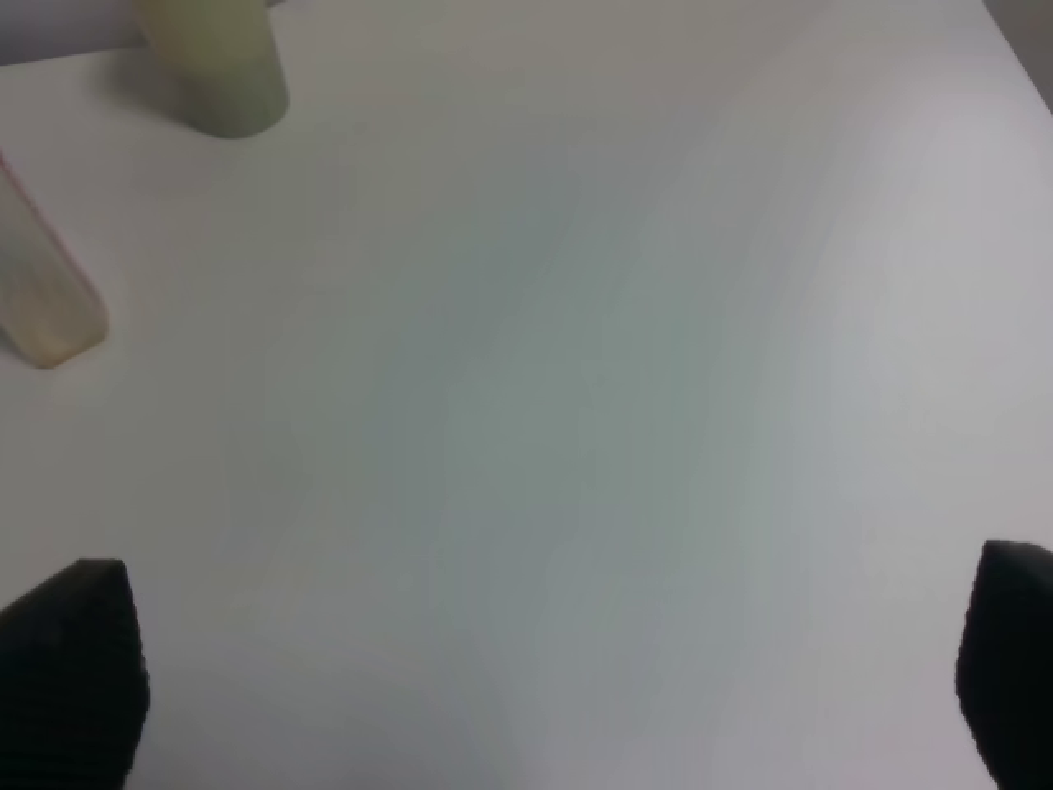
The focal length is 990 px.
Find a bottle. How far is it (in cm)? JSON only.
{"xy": [218, 48], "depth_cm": 48.8}
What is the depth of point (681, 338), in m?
0.42
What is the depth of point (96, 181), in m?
0.53
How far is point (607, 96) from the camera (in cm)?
53.0
